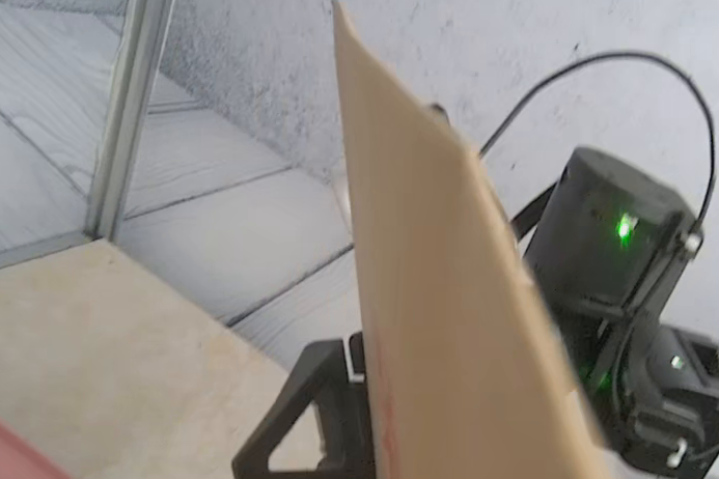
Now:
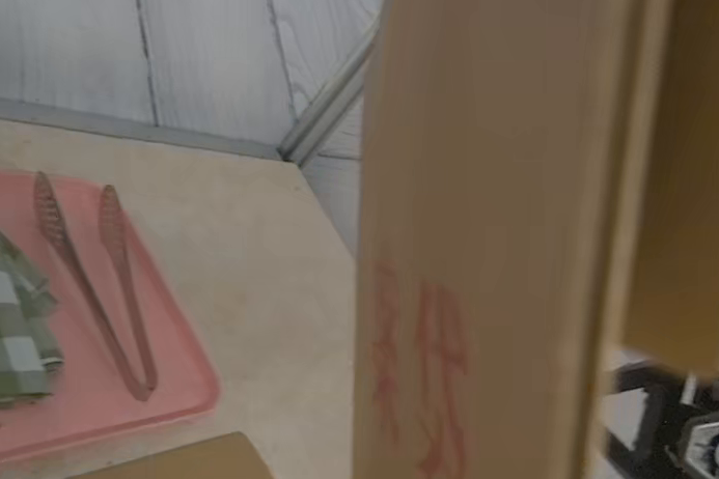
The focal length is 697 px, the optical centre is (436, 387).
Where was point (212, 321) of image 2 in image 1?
[56, 427]
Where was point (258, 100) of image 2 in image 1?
[38, 196]
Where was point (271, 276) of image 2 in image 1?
[109, 355]
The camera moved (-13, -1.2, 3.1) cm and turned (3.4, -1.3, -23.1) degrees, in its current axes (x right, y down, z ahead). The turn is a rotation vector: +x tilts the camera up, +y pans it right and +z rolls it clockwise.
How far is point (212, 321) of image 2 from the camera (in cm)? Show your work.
Match in image 1: (56, 427)
Lens distortion: small
Corrected for the turn = (56, 427) rotated by (-3.4, 1.3, 23.1) degrees = (83, 319)
Shift in x = 83 - 212 = -129 px
Pixels from centre = 83 - 436 = -353 px
Depth = (focal length * move right - pixels from centre * move ahead) / shift = (697 * (-13) - (-353) * 3.1) / (-129) = (-9061 - (-1094.3)) / (-129) = -7966.7 / (-129) = 61.8 cm
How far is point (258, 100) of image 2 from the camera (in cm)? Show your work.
Match in image 1: (38, 196)
Lens distortion: small, but non-square pixels can throw off triangulation
Depth by eye: about 80.6 cm
